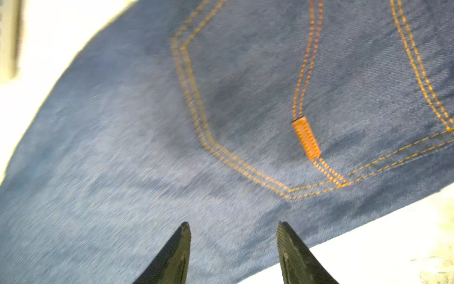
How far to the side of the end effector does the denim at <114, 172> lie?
0.114 metres left

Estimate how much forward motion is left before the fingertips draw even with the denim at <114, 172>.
0.062 metres

